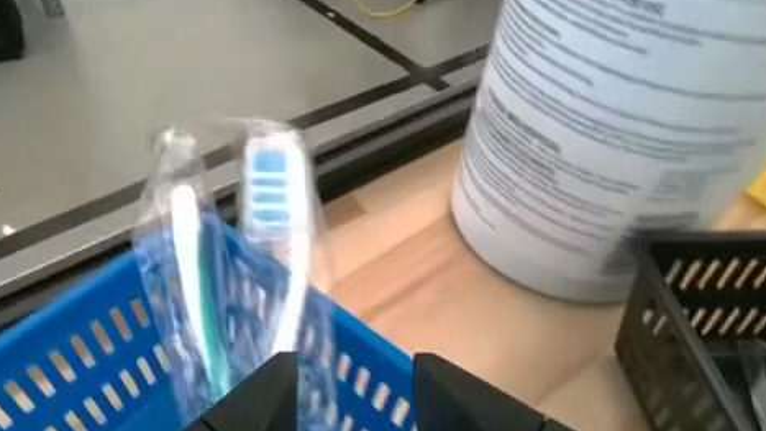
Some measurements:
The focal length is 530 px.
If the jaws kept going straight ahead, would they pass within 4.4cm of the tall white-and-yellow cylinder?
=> no
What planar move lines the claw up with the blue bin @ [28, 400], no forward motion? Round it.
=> 10cm left and 3cm down
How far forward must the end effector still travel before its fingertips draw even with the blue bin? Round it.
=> 5cm
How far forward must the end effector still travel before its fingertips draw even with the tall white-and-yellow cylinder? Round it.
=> 7cm
